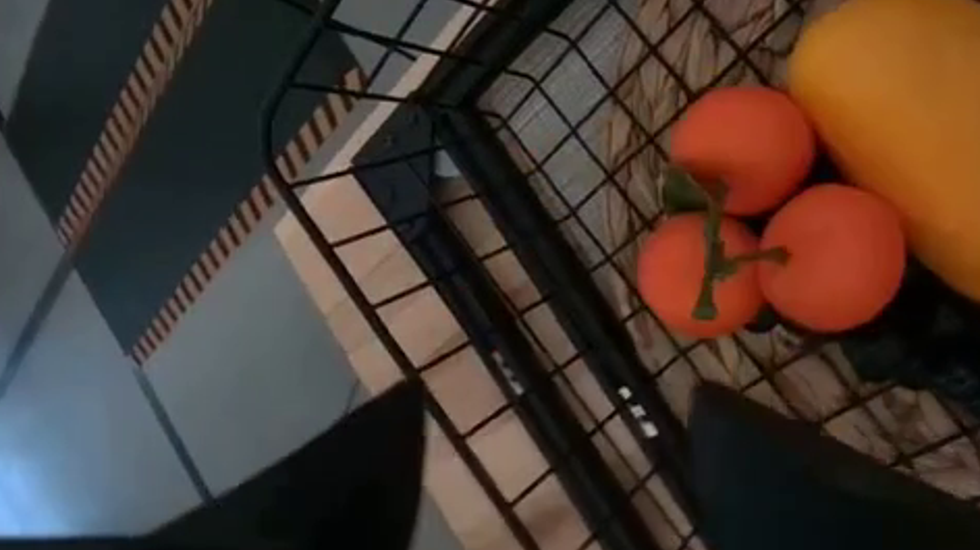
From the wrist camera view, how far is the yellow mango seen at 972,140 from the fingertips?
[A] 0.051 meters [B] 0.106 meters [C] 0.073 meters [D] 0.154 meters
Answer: D
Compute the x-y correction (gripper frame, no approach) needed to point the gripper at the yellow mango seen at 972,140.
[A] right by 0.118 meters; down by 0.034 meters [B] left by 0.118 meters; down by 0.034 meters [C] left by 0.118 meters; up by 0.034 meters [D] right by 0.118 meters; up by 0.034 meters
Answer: D
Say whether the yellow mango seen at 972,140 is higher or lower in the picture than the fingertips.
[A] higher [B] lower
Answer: A
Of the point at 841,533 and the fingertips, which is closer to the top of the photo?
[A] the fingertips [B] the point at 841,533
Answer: A
